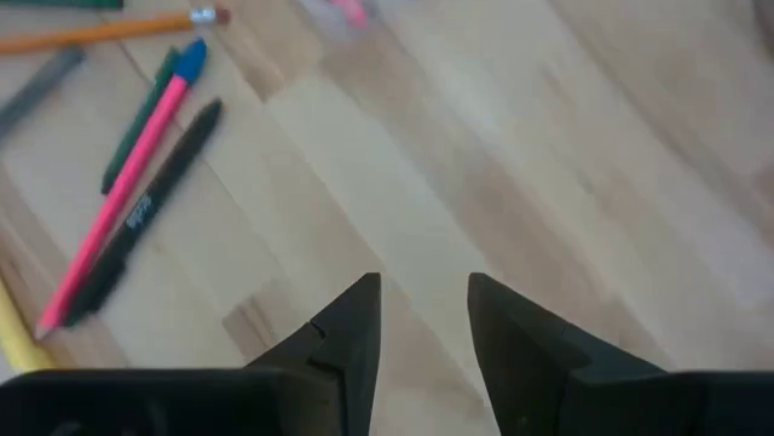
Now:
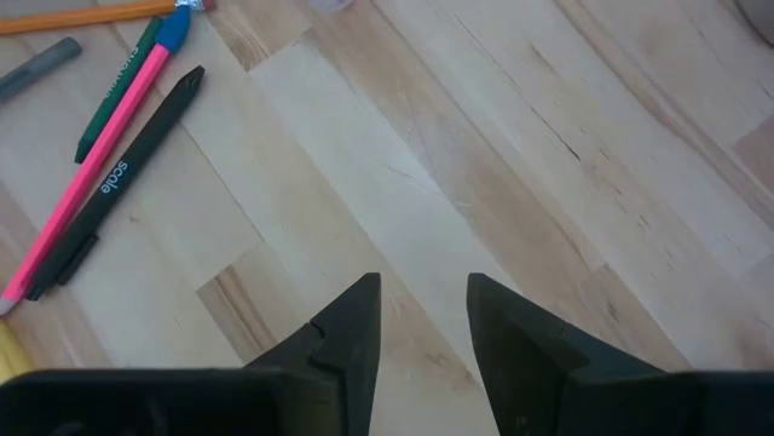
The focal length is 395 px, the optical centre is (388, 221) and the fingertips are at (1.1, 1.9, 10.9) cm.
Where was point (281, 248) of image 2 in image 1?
[300, 278]
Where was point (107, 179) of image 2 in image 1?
[132, 213]
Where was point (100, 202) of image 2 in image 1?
[127, 235]
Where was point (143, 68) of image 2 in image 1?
[161, 100]
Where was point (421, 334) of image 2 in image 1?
[432, 359]
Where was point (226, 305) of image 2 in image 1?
[251, 334]
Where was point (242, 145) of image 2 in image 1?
[260, 177]
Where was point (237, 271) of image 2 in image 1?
[258, 300]
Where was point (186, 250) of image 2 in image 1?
[209, 280]
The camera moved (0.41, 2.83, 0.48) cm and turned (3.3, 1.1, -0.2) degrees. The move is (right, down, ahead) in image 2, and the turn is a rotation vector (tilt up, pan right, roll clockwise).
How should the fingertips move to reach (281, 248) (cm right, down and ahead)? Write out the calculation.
Match in image 1: (300, 278)
Lens distortion: small
Without the rotation = (300, 278) rotated by (-3.3, -1.1, 0.2) degrees = (291, 301)
Shift in y = 301 - 248 = 53 px
Pixels from centre = 301 - 221 = 80 px
Depth = (focal length * move down - pixels from centre * move ahead) / shift = (395 * 2.83 - 80 * 0.48) / 53 = (1117.85 - 38.4) / 53 = 1079.45 / 53 = 20.4 cm
Right of the camera = (x - centre x) * depth / focal length = (281 - 388) * 20.4 / 395 = -5.5 cm
Down from the camera = (y - centre y) * depth / focal length = (248 - 221) * 20.4 / 395 = 1.4 cm
From the fingertips = (right, down, depth) - fingertips = (-5.5, 1.4, 20.4) - (1.1, 1.9, 10.9) = (-6.6, -0.5, 9.5) cm
Between the fingers? no
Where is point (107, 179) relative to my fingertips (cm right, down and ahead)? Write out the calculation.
Match in image 1: (132, 213)
Lens distortion: small
Without the rotation = (132, 213) rotated by (-3.3, -1.1, 0.2) degrees = (121, 235)
Shift in y = 235 - 179 = 56 px
Pixels from centre = 235 - 221 = 14 px
Depth = (focal length * move down - pixels from centre * move ahead) / shift = (395 * 2.83 - 14 * 0.48) / 56 = (1117.85 - 6.72) / 56 = 1111.13 / 56 = 19.8 cm
Right of the camera ≈ -14.3 cm
Down from the camera ≈ -2.1 cm
From the fingertips = (right, down, depth) - fingertips = (-14.3, -2.1, 19.8) - (1.1, 1.9, 10.9) = (-15.4, -4.0, 8.9) cm
Between the fingers? no
